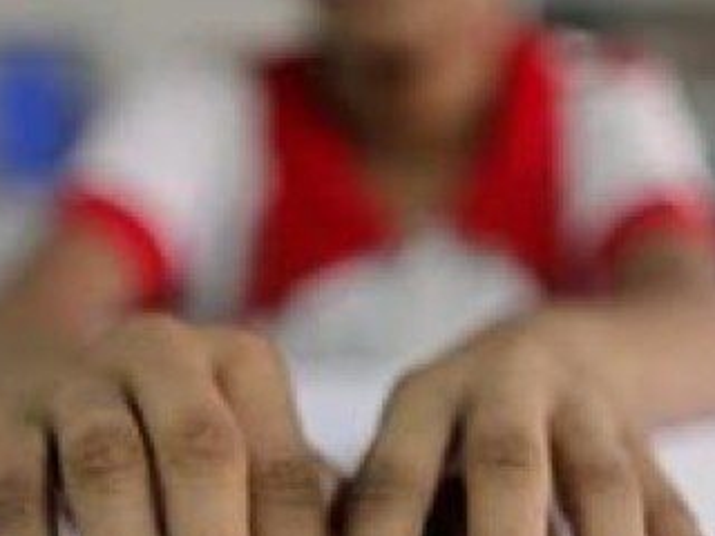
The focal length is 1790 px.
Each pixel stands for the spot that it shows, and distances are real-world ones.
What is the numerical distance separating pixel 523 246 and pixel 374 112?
0.39 ft

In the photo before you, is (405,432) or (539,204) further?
(539,204)

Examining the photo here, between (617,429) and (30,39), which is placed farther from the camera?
(30,39)

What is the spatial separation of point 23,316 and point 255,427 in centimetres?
37

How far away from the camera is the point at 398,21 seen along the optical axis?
954mm

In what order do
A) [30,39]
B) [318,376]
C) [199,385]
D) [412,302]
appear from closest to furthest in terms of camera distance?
[199,385], [318,376], [412,302], [30,39]

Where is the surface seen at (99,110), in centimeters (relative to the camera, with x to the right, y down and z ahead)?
(-35, -21, 238)

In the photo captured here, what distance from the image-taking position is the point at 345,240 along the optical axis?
96cm

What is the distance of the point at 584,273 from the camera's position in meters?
0.97

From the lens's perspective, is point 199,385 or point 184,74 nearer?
point 199,385

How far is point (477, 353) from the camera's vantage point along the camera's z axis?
47cm

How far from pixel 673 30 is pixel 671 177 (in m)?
1.72

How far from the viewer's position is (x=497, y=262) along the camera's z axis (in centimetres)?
95

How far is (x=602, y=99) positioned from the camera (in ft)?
3.34

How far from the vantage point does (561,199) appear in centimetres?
98

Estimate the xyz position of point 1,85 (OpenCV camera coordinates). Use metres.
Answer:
(-0.48, -0.24, 2.37)

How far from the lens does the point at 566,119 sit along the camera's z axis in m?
1.00

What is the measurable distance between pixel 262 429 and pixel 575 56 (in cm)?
71

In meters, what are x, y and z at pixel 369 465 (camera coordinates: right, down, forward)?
(0.00, 0.05, 0.43)

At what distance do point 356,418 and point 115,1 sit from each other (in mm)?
1888

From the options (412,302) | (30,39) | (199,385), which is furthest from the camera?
(30,39)

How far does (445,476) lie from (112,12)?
6.71 feet

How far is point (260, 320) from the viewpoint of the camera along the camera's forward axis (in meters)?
0.97
